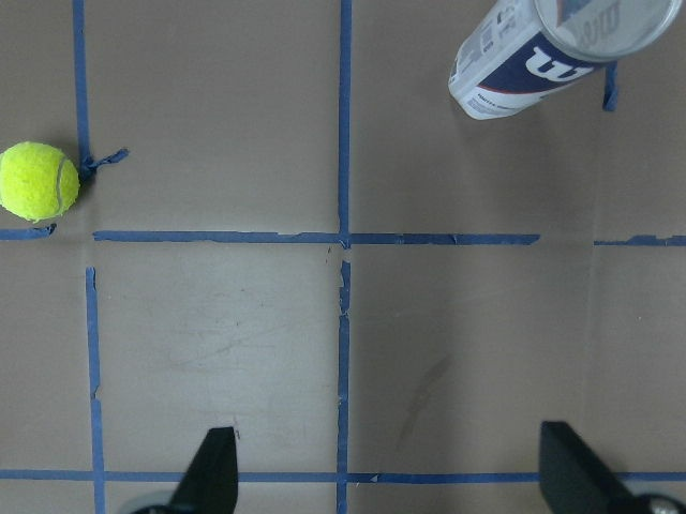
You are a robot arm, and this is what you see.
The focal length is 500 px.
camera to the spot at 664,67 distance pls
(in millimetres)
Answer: Somewhere near 455 mm.
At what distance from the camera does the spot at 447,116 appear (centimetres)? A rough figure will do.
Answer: About 46 cm from the camera.
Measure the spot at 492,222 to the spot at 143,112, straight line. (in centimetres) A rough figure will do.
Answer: ~34 cm
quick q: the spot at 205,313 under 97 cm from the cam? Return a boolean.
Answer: True
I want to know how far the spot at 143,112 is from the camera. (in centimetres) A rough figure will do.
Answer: It's 45 cm away.
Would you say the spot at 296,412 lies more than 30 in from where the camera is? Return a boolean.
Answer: False
